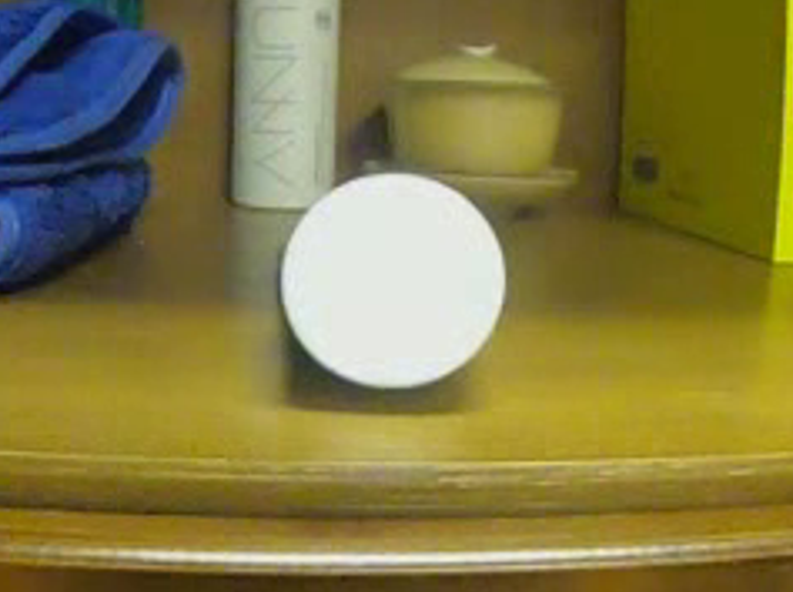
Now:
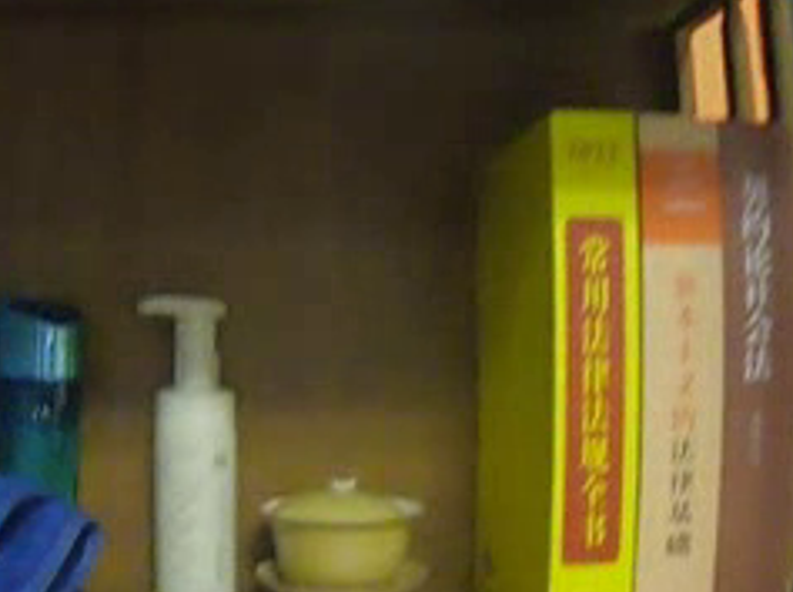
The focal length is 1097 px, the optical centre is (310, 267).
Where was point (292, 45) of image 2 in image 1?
out of view
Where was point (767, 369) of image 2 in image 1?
out of view
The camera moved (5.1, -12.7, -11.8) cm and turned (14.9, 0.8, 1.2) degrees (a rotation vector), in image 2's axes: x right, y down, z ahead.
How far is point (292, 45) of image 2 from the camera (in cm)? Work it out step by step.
In image 1: out of view, so can't triangulate
Estimated depth ≈ 73.0 cm
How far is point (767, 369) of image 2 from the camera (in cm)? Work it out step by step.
In image 1: out of view, so can't triangulate
Estimated depth ≈ 50.4 cm
